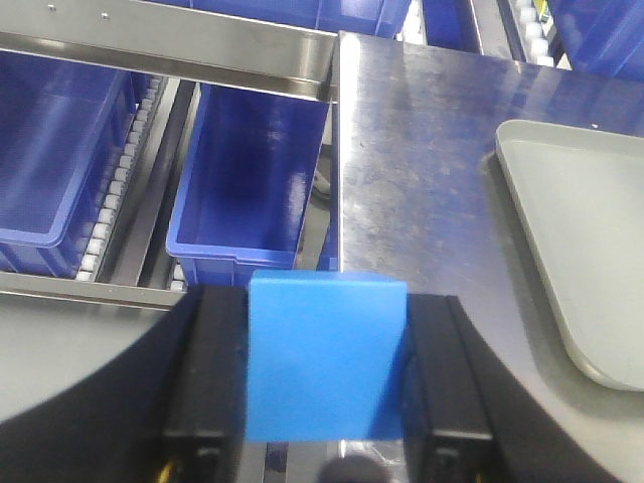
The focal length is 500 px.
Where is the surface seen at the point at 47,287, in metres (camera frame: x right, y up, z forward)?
(-0.479, -0.127, 0.907)

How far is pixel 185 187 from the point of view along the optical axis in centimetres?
87.0

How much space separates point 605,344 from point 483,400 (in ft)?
0.935

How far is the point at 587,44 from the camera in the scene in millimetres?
558

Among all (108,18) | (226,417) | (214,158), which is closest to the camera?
(226,417)

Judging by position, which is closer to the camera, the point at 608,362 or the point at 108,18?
the point at 608,362

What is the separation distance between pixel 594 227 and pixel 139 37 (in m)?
0.477

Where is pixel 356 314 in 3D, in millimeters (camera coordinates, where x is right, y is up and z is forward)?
(10, -20, 103)

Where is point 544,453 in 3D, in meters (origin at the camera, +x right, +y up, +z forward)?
(0.031, -0.032, 0.066)

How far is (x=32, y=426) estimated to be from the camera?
2.51 inches

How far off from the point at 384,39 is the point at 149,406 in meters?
0.520

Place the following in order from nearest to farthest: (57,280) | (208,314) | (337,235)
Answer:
(208,314) < (337,235) < (57,280)

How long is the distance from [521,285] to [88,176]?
78.5 cm

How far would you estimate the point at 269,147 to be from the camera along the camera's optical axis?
3.990 ft

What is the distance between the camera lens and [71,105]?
3.912 ft

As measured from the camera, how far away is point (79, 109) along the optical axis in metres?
1.189

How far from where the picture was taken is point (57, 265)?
2.829ft

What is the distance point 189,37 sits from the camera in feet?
1.756

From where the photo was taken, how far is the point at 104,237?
0.989 m

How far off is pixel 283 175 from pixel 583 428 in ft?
3.051

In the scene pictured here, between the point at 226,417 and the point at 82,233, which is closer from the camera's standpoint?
the point at 226,417

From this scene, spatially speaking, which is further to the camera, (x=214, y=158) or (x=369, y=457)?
(x=214, y=158)

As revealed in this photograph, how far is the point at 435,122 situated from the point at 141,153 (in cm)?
89.5
